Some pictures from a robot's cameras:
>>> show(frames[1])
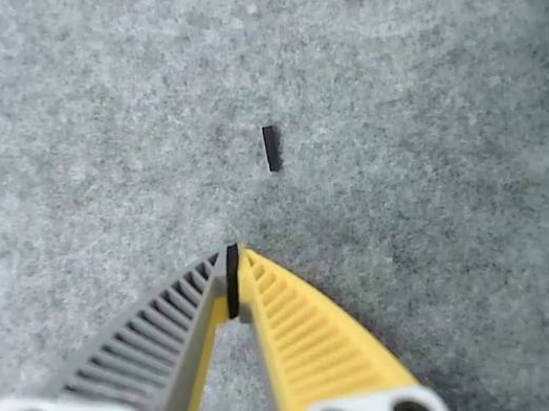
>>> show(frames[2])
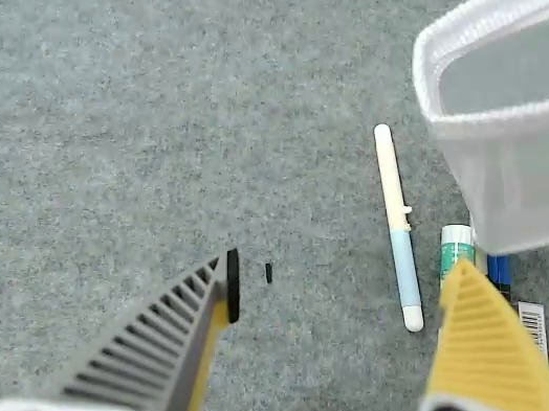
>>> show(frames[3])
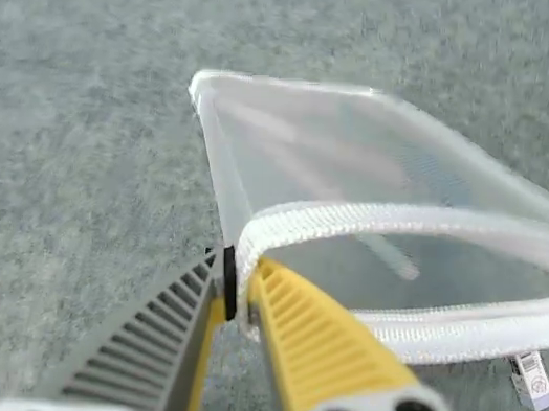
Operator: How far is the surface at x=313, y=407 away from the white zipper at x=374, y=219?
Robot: approximately 64 mm
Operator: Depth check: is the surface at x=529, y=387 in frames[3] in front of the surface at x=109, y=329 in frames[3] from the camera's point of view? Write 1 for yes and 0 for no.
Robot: 0
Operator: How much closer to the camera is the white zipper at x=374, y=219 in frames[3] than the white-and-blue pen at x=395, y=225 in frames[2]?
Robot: 188 mm
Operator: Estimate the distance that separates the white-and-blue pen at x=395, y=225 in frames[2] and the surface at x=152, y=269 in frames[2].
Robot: approximately 164 mm
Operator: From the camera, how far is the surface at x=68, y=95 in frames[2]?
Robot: approximately 347 mm
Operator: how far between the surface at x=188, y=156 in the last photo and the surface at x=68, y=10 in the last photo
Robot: approximately 116 mm
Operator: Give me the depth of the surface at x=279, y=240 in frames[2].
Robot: approximately 322 mm
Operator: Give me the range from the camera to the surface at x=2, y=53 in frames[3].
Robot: approximately 277 mm
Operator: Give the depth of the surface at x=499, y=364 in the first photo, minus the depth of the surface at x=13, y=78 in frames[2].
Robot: -217 mm
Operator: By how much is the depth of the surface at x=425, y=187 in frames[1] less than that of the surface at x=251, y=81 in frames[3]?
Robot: 163 mm
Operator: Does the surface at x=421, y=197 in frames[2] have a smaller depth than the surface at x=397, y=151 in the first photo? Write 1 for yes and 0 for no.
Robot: 0
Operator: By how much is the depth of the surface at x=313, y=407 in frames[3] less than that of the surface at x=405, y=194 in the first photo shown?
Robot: 53 mm
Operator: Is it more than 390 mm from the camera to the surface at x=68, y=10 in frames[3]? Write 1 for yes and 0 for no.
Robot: 0
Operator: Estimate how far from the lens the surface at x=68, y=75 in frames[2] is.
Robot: approximately 352 mm
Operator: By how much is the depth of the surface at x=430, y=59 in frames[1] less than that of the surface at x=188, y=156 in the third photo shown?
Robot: 162 mm
